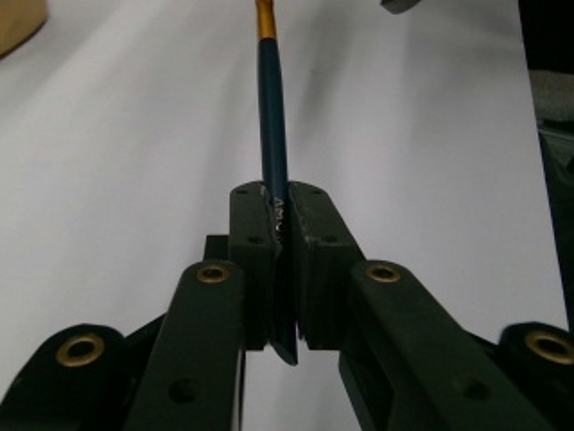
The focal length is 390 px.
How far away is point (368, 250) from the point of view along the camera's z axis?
0.537ft

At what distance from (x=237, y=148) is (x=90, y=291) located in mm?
93

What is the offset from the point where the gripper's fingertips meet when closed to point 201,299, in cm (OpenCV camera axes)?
(-1.3, 0.7, -4.8)

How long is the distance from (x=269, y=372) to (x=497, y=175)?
145mm

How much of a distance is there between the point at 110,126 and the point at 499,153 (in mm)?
196

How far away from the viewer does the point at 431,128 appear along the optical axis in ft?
0.697

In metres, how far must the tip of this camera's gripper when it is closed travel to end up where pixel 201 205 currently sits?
0.065

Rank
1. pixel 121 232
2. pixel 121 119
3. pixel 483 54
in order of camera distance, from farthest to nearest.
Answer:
pixel 483 54, pixel 121 119, pixel 121 232

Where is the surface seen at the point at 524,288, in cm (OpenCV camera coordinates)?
(9.3, 2.9, 16.2)

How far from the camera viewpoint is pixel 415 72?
24.0 cm

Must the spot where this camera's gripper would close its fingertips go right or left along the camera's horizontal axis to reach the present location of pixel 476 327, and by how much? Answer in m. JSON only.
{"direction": "right", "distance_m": 0.071}

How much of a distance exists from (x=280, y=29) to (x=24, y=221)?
19.1 centimetres

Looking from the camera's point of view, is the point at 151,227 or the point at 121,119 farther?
the point at 121,119

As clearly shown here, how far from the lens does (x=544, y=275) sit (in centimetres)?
16.7

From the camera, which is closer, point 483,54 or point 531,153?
point 531,153

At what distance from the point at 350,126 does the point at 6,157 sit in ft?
0.556

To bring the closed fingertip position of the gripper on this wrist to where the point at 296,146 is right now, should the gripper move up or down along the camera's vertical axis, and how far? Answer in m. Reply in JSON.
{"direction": "up", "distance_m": 0.042}

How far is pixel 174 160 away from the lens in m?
0.180

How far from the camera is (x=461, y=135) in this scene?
0.694 feet

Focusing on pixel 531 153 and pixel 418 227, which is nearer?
pixel 418 227

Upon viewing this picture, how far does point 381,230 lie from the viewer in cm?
17.1

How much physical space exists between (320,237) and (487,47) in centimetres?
24.6

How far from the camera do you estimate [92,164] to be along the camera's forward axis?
0.568 ft

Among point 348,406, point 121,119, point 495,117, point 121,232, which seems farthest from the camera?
point 495,117

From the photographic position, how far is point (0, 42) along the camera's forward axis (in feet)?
0.658

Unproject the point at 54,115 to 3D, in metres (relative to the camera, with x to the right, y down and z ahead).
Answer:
(-0.119, -0.051, 0.188)

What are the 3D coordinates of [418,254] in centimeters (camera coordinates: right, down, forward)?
(5.4, 1.6, 16.6)
